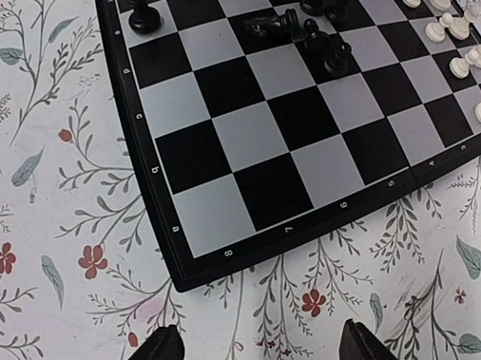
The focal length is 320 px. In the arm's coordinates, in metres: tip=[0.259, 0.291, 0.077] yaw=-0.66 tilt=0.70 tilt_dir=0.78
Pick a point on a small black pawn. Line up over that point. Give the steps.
Small black pawn: pixel (336, 13)
Going straight down, the gripper lands at: (245, 309)
Gap right in the picture ≈ 0.059 m
Gap up in the picture ≈ 0.175 m
Picture right, in the arm's axes = (cos(yaw), sin(yaw)) = (cos(-0.66), sin(-0.66)) = (0.790, -0.613)
Picture up, in the arm's axes = (-sin(yaw), cos(yaw)) = (0.613, 0.790)
Move = gap right × picture right + gap up × picture up = 0.059 × (0.790, -0.613) + 0.175 × (0.613, 0.790) = (0.154, 0.102) m
Target = tip + move = (0.259, 0.291) + (0.154, 0.102) = (0.413, 0.393) m
Length of the move = √(0.154² + 0.102²) = 0.185 m
Already lined up (within 0.02 m)? 0.185 ≥ 0.02, so no
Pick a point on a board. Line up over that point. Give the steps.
Board: pixel (259, 153)
Going straight down, the gripper lands at: (245, 309)
Gap right in the picture ≈ 0.007 m
Gap up in the picture ≈ 0.080 m
Picture right, in the arm's axes = (cos(yaw), sin(yaw)) = (cos(-0.66), sin(-0.66)) = (0.790, -0.613)
Picture up, in the arm's axes = (-sin(yaw), cos(yaw)) = (0.613, 0.790)
Move = gap right × picture right + gap up × picture up = 0.007 × (0.790, -0.613) + 0.080 × (0.613, 0.790) = (0.055, 0.059) m
Target = tip + move = (0.259, 0.291) + (0.055, 0.059) = (0.314, 0.350) m
Length of the move = √(0.055² + 0.059²) = 0.081 m
Already lined up (within 0.02 m)? 0.081 ≥ 0.02, so no
